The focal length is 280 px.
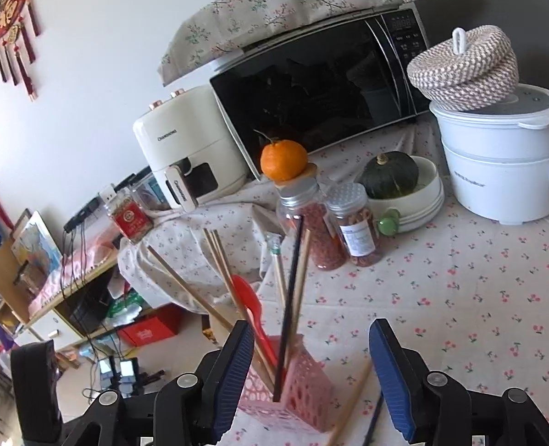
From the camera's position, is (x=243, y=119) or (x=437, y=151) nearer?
(x=243, y=119)

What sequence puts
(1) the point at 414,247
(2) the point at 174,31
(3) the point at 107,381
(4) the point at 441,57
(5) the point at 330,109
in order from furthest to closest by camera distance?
(3) the point at 107,381 → (2) the point at 174,31 → (5) the point at 330,109 → (1) the point at 414,247 → (4) the point at 441,57

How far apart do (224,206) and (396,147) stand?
423 millimetres

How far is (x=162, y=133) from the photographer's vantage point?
0.61 meters

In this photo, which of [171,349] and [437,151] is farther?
[171,349]

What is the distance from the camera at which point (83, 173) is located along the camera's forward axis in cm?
93.2

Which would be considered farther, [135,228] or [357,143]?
[135,228]

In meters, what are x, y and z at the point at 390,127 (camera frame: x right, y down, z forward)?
(0.262, -0.230, 0.597)

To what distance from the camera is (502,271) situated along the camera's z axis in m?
0.28

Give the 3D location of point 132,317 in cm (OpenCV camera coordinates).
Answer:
(-49.8, 30.6, 84.4)

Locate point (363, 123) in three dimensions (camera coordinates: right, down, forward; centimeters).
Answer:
(17.9, -21.4, 55.1)

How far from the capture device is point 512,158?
26.1 centimetres

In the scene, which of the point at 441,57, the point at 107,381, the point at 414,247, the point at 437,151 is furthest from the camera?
the point at 107,381

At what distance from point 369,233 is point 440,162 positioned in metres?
0.38

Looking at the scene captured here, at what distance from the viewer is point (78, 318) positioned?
90.7 centimetres

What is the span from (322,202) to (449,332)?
0.24m

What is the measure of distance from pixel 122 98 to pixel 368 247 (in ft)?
3.03

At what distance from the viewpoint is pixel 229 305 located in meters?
0.75

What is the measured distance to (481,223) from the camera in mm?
359

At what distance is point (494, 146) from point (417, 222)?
0.570 ft

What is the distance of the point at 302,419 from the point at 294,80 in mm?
546

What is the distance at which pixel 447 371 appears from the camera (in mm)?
224

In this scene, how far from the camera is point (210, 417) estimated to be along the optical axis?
0.06 metres
